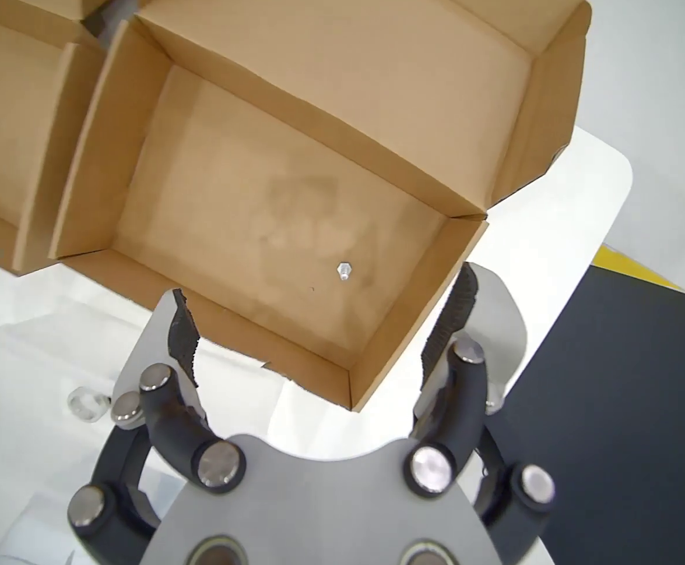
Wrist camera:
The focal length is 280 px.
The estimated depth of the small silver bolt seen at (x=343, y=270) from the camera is 29 centimeters.
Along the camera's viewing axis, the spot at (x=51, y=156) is 21 centimeters out.
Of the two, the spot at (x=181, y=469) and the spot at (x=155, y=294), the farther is the spot at (x=155, y=294).
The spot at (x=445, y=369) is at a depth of 8 centimeters.
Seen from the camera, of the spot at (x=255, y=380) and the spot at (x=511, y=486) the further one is the spot at (x=255, y=380).
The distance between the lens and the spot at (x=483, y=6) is 26 centimeters.
